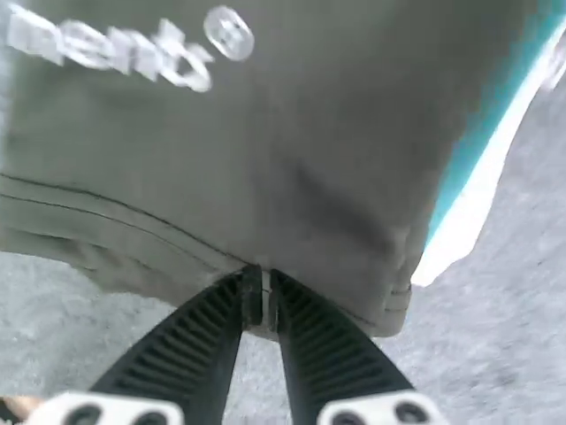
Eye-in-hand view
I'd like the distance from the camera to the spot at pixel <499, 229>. 20.2cm
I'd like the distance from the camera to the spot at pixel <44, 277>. 20.8cm
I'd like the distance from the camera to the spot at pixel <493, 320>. 22.3cm
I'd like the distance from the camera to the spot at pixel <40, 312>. 21.7cm
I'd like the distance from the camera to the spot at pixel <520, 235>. 20.3cm
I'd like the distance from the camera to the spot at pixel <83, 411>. 7.0cm
